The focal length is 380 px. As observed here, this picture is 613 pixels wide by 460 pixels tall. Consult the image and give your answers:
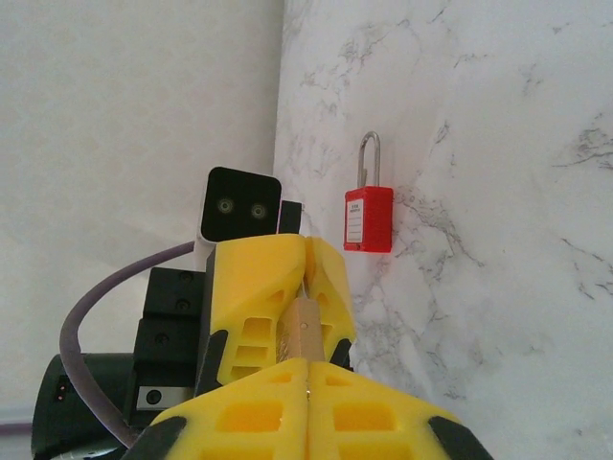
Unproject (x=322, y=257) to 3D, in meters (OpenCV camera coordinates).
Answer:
(0.005, 0.008, 0.119)

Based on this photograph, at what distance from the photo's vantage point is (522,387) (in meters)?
0.153

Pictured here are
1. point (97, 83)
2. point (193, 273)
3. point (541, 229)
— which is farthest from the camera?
point (97, 83)

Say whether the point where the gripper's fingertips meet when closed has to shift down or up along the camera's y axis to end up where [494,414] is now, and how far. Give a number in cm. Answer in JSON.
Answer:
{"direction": "down", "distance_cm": 4.5}

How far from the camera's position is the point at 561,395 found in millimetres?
137

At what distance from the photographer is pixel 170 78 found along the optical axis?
2.139ft

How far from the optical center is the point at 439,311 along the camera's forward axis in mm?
207

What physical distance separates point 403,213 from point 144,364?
0.172m

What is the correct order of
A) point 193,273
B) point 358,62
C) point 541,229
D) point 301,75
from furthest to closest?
point 301,75
point 358,62
point 193,273
point 541,229

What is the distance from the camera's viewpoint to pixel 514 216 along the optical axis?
0.526 ft

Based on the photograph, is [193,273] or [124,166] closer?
[193,273]

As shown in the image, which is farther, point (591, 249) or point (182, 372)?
point (182, 372)

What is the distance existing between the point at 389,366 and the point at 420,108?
170 mm

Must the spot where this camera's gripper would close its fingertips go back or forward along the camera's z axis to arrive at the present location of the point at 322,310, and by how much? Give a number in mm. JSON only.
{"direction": "forward", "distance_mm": 29}

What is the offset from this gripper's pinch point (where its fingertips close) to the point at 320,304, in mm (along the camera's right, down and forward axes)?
(4, -13, 27)

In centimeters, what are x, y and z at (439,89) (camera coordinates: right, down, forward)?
(7.6, -8.2, 21.4)

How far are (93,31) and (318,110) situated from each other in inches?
17.69

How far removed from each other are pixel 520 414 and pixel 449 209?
10.0 cm

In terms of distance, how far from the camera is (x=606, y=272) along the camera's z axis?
124 millimetres

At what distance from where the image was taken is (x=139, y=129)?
0.648 meters

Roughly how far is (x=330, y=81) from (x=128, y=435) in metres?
0.350

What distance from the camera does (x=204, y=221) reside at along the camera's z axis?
19.5cm

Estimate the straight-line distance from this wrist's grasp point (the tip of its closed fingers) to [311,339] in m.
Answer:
0.010

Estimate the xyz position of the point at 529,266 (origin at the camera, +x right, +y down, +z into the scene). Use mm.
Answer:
(91, 14, 153)

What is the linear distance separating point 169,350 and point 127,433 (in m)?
0.035

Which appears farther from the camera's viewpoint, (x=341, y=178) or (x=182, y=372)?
(x=341, y=178)

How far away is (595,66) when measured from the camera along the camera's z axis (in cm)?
13.0
